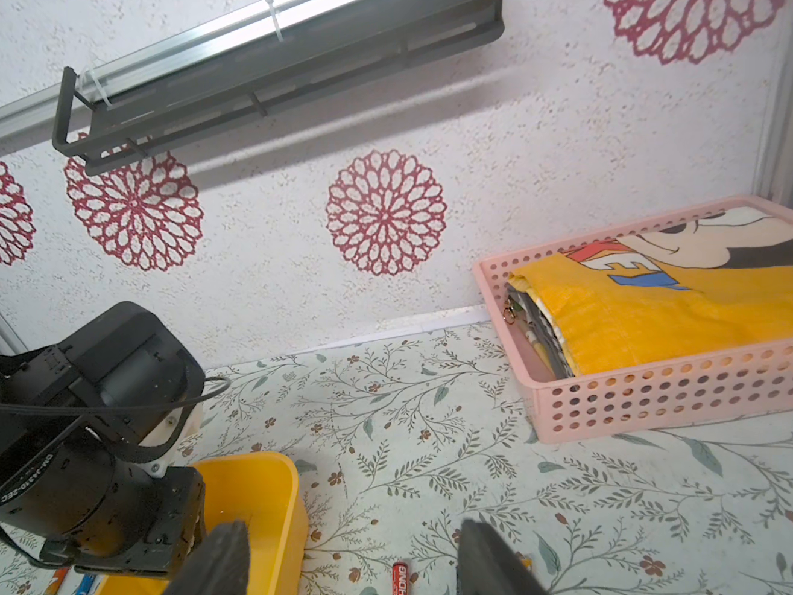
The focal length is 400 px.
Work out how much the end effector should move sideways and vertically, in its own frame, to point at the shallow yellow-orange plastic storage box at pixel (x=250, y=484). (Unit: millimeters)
To line the gripper up with the shallow yellow-orange plastic storage box at pixel (x=250, y=484) in its own frame, it should move 110 millimeters left and 250 millimeters down.
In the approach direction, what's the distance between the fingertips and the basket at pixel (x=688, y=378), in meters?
In the gripper's forward direction, the gap from the tips to the basket at pixel (x=688, y=378) measures 0.227 meters.
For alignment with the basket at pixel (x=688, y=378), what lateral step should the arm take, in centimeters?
To line the gripper up with the basket at pixel (x=688, y=378), it needs to move 28.6 centimeters right.
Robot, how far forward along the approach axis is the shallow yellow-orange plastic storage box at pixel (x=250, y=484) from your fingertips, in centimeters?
Projected onto the approach axis, the distance from the fingertips to the shallow yellow-orange plastic storage box at pixel (x=250, y=484) comes to 24.6 centimeters.
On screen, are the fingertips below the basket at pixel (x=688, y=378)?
Yes.
